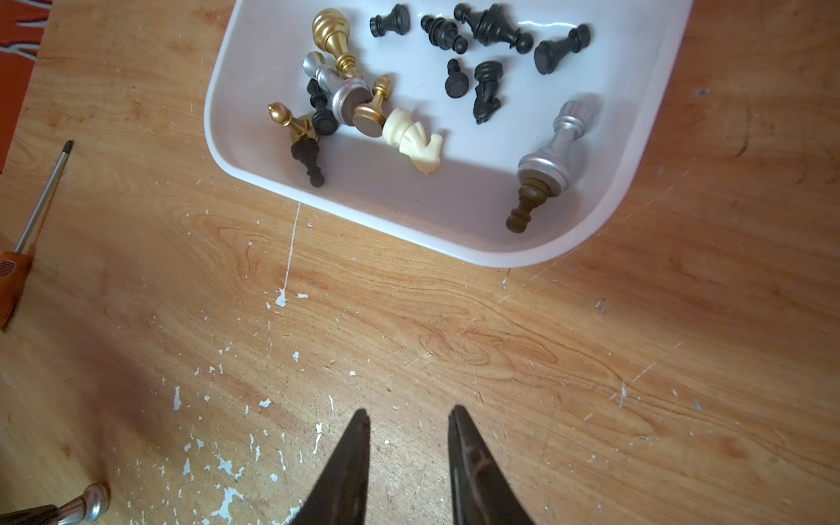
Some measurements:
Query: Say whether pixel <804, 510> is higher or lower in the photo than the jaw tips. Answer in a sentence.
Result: Pixel <804, 510> is lower in the photo.
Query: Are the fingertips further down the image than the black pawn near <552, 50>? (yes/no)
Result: Yes.
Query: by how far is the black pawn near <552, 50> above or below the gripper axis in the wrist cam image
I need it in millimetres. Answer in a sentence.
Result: Viewed through the wrist-mounted camera, the black pawn near <552, 50> is displaced vertically from the gripper's boresight by 111mm up.
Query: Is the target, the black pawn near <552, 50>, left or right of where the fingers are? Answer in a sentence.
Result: To reach the black pawn near <552, 50>, the hand has to go right.
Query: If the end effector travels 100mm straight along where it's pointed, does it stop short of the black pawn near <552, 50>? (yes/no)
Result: yes
